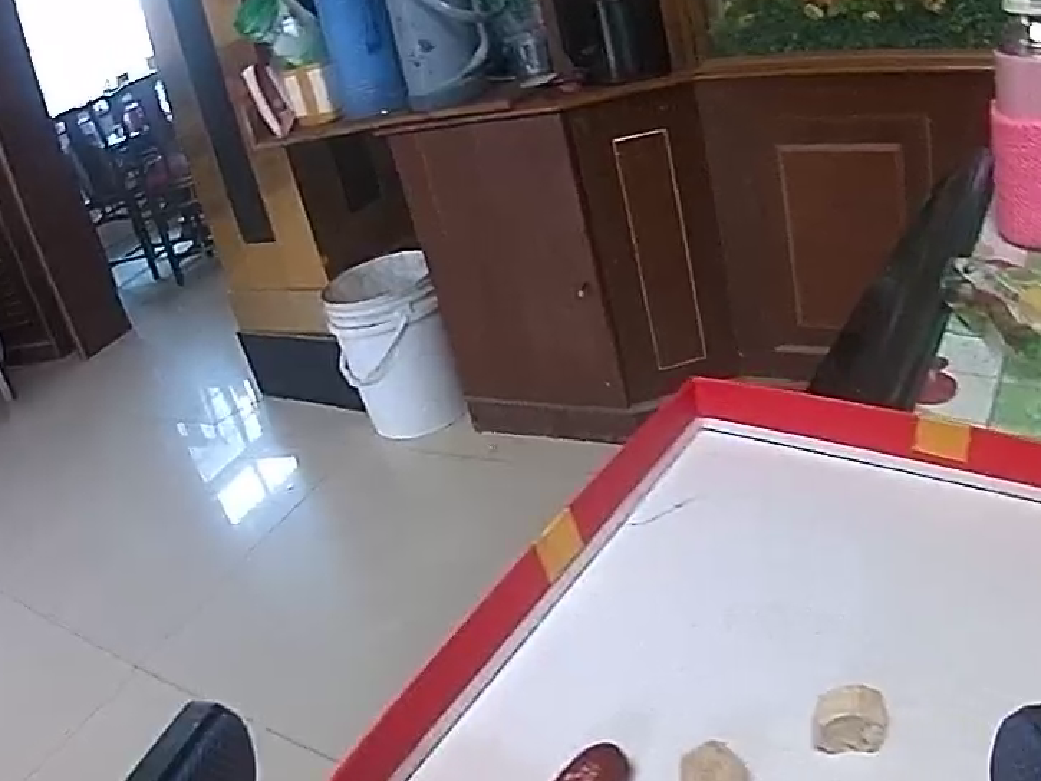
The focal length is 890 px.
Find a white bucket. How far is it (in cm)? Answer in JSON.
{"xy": [381, 307], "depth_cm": 187.5}
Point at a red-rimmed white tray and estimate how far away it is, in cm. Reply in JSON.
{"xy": [771, 547], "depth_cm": 36.1}
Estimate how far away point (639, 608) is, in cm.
34.3
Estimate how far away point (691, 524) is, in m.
0.378
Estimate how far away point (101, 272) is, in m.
3.151
